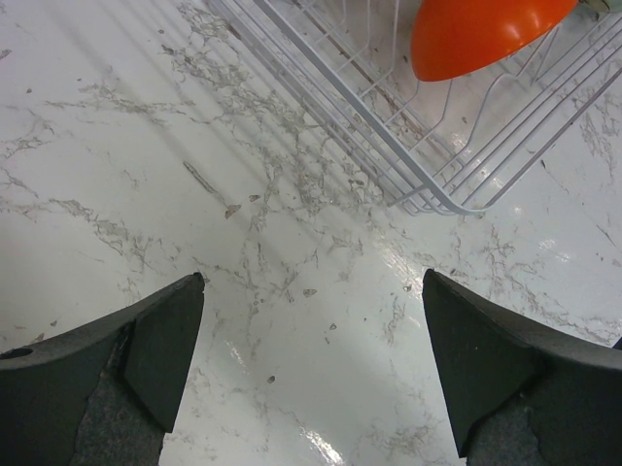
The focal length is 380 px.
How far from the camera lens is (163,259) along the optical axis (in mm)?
301

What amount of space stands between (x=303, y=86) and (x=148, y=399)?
293mm

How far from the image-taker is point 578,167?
35.3 centimetres

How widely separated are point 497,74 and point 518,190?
0.374 ft

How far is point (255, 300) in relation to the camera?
30.4 centimetres

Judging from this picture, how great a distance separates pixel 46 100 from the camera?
1.013 feet

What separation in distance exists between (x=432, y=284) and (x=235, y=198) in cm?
21.3

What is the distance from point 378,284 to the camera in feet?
1.04

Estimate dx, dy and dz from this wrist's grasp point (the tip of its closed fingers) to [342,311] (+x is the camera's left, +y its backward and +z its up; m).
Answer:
(-0.023, -0.161, -0.044)

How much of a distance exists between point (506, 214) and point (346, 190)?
14.6 cm

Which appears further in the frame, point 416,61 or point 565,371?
point 416,61

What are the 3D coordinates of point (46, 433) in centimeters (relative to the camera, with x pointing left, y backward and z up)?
(4.7, -6.5, -3.4)

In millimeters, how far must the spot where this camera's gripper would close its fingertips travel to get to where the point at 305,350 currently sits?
171

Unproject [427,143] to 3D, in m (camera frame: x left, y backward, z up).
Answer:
(-0.099, -0.340, 0.081)

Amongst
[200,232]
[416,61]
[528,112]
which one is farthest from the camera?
[528,112]

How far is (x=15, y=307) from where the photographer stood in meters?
0.28

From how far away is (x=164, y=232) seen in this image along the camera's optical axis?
0.997 ft

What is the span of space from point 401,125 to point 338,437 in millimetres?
266

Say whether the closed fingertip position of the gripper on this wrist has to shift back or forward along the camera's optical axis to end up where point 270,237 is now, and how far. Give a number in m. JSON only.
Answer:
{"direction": "forward", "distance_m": 0.163}

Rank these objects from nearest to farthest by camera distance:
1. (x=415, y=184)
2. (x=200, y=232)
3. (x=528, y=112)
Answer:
(x=200, y=232)
(x=415, y=184)
(x=528, y=112)

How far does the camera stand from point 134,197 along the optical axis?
0.30 metres

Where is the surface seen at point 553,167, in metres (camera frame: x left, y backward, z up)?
(-0.220, -0.350, 0.062)

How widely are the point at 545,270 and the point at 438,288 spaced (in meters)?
0.26

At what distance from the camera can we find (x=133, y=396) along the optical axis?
0.09 metres

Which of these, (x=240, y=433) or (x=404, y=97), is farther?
(x=404, y=97)

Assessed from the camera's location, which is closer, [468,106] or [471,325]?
[471,325]

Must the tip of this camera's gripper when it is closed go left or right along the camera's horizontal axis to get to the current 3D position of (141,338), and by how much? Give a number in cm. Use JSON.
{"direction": "left", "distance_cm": 4.3}
